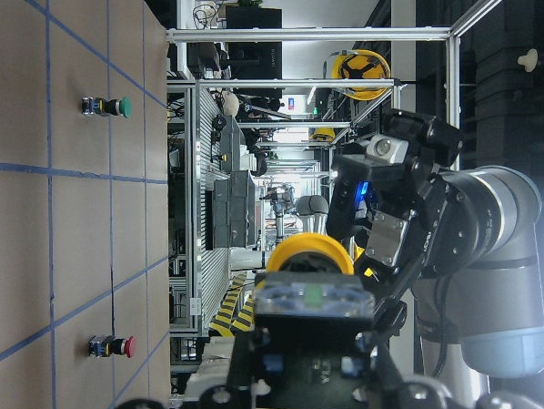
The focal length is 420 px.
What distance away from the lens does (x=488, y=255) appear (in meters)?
0.37

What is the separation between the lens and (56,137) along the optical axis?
2.225 ft

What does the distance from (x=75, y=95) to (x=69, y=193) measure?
175mm

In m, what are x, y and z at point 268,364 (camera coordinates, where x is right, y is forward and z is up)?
(-0.001, 0.129, -0.049)

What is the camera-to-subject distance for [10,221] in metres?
0.56

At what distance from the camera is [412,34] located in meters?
1.27

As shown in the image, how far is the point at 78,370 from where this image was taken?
75.5 cm

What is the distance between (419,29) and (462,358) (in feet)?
3.74

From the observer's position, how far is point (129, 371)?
1.01m

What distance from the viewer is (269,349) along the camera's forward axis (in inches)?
5.06

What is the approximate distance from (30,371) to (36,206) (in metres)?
0.24

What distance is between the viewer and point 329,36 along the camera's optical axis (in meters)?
1.27

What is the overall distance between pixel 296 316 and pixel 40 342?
2.111ft

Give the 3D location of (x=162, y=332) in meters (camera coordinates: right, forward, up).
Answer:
(-0.341, 1.313, -0.399)

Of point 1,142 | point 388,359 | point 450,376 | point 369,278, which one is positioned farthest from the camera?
point 1,142

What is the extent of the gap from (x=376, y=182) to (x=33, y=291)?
1.868ft

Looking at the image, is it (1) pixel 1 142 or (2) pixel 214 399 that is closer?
(2) pixel 214 399

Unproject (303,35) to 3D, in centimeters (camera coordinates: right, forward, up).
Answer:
(9.5, 126.4, 51.0)

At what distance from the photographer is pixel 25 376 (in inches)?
23.41

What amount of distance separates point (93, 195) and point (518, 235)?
2.343 ft

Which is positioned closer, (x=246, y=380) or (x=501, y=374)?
(x=246, y=380)

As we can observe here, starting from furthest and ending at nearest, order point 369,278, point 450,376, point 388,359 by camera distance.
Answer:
point 450,376, point 369,278, point 388,359

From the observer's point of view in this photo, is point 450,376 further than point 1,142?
No
